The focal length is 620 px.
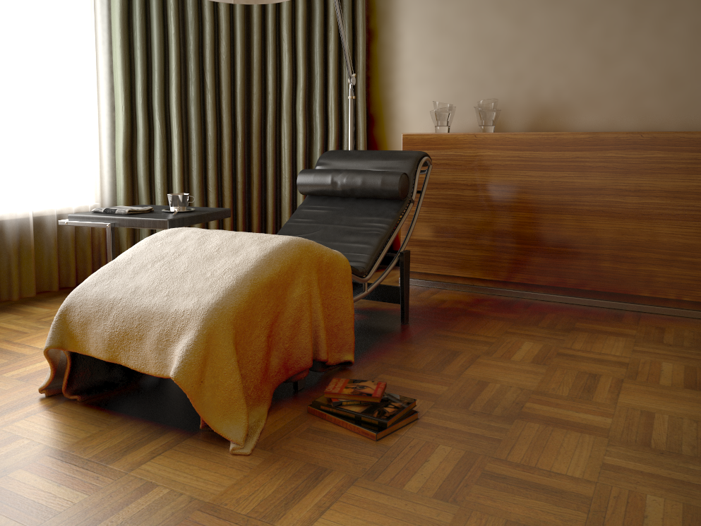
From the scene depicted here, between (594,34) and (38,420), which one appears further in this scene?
(594,34)

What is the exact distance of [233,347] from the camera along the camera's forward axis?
178 cm

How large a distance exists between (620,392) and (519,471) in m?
0.70

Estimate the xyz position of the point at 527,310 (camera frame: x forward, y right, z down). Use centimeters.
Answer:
(318, 89, 24)

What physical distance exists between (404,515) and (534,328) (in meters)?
1.61

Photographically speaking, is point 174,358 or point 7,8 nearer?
point 174,358

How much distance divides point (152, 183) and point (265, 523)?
2686 mm

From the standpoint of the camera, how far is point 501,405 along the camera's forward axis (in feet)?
6.68

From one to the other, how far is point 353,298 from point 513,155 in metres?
1.38

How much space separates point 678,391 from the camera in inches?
84.7

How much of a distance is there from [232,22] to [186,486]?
9.58 ft

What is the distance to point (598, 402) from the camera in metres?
2.06

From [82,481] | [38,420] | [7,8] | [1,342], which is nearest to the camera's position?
[82,481]

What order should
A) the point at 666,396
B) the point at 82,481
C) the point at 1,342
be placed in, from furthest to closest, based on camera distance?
the point at 1,342 > the point at 666,396 > the point at 82,481

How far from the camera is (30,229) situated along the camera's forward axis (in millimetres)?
3196

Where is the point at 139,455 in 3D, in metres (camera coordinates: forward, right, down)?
(1.72, -0.56, 0.51)

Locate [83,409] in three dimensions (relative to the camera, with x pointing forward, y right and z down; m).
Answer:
(2.00, -0.83, 0.45)

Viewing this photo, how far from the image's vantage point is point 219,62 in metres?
3.64

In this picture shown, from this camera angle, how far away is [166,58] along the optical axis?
11.7 ft

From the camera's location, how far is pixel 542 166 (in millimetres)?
3243

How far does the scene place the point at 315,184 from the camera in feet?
9.94

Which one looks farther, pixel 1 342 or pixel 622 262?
pixel 622 262

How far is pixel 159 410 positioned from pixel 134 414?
0.25 ft
